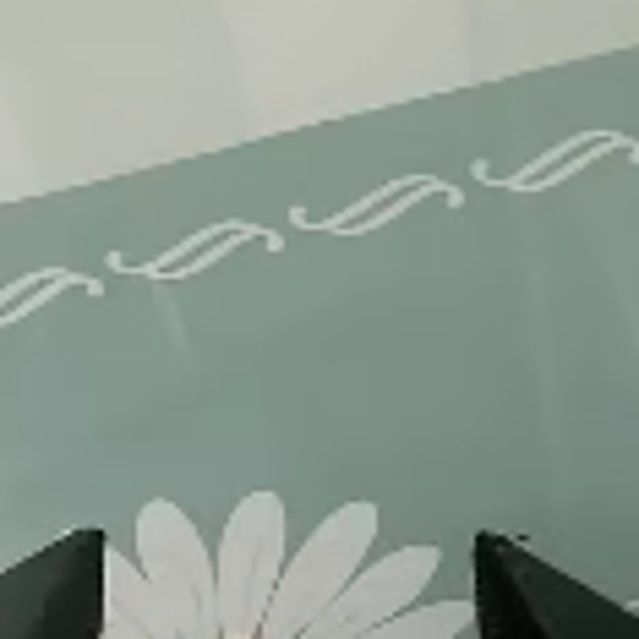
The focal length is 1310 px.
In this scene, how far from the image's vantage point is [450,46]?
233mm

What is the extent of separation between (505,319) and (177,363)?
6.5 cm

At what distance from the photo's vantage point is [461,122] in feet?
0.786

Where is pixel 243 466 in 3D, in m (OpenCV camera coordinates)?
(-0.016, 0.030, 0.270)

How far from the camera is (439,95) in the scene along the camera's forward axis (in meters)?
0.237

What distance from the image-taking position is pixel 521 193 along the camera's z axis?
248mm

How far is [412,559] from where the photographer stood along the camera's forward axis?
0.941 feet

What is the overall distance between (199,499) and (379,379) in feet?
0.151

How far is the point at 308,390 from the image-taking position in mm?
263

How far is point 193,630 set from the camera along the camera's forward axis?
11.37 inches

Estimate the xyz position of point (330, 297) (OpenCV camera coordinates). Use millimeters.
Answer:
(2, -4, 253)

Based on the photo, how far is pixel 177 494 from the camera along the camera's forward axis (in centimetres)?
27.1

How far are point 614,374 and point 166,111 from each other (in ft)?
0.349

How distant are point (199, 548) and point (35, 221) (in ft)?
0.269

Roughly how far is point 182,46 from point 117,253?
4.1cm

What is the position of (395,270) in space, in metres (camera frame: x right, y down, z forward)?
(0.015, -0.009, 0.252)

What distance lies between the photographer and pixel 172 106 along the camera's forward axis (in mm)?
232
